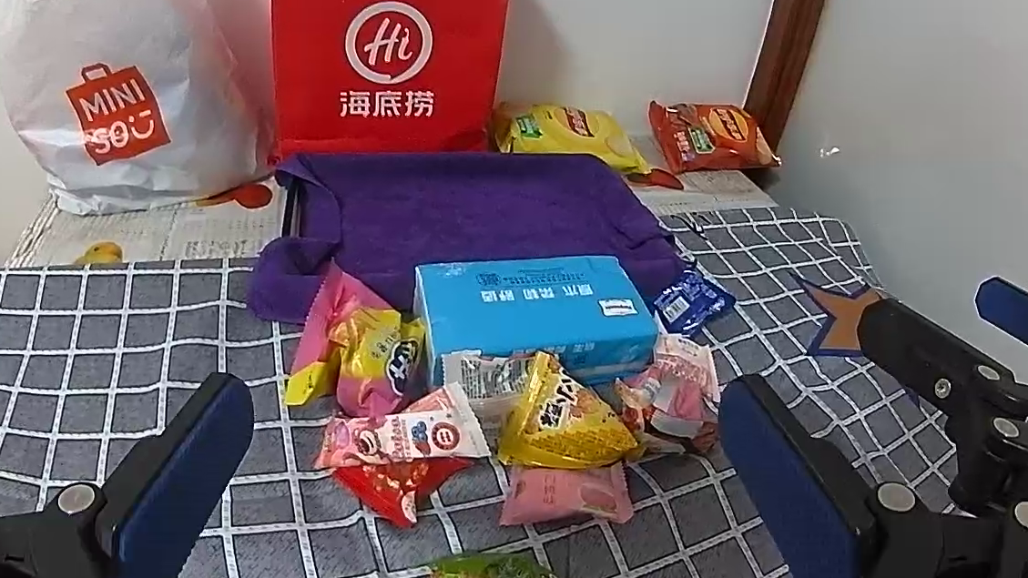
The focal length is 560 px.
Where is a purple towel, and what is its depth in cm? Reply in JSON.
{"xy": [383, 216], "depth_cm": 53.3}
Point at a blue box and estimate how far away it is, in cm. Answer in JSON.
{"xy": [575, 307], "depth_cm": 36.9}
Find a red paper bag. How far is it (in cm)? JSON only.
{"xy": [388, 11], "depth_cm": 49.9}
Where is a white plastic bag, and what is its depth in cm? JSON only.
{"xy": [110, 55], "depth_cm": 39.5}
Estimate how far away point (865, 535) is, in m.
0.055
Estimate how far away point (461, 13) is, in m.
0.514
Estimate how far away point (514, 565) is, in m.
0.219
